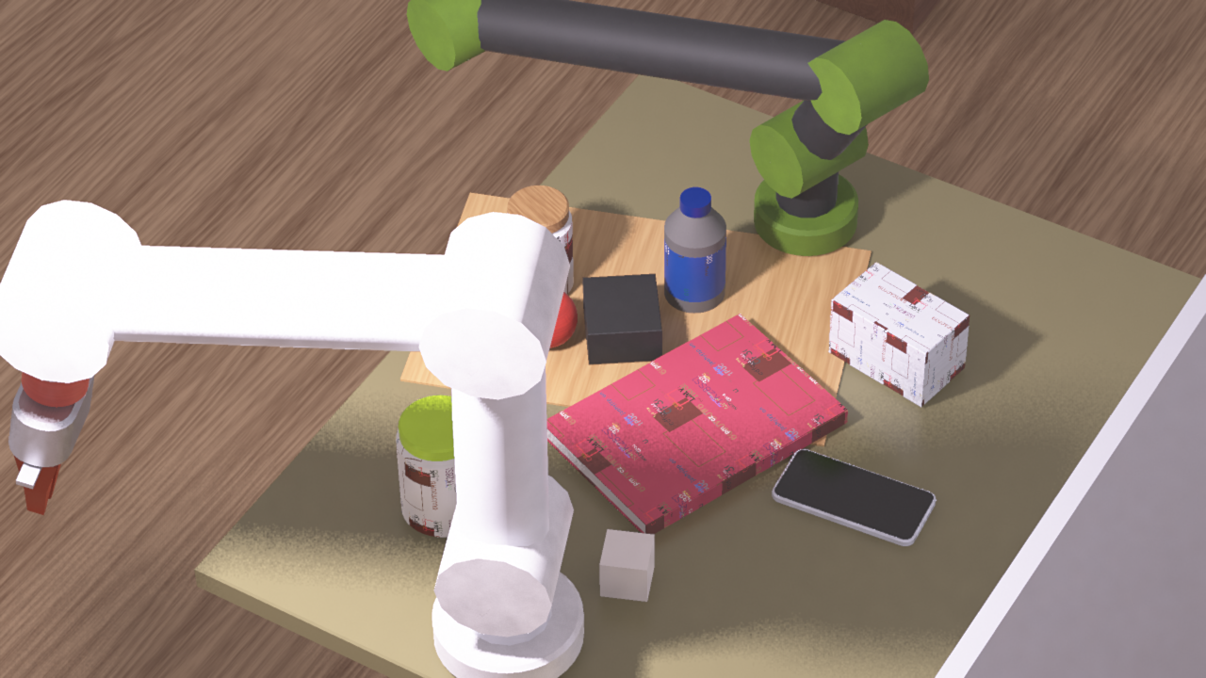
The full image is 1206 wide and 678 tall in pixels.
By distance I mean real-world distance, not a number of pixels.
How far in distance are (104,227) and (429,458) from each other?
1.318ft

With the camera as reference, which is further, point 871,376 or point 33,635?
point 33,635

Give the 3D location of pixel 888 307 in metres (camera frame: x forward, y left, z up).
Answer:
(3.098, -0.270, 0.030)

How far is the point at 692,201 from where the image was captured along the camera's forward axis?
10.259 ft

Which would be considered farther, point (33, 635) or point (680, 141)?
point (33, 635)

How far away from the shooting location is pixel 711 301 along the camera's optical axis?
3.194m

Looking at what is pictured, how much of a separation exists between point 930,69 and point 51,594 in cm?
149.3

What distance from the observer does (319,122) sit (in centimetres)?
459.8

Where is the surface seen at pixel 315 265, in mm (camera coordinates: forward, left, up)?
(2623, 230, 59)

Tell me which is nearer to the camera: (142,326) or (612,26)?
(142,326)

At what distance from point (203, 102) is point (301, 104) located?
0.140 meters

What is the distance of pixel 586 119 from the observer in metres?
4.597

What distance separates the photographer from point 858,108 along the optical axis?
3030mm

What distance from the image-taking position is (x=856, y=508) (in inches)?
118.43

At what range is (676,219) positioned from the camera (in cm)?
314.3

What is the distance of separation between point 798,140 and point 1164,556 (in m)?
0.536

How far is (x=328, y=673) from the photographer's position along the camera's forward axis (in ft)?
12.793
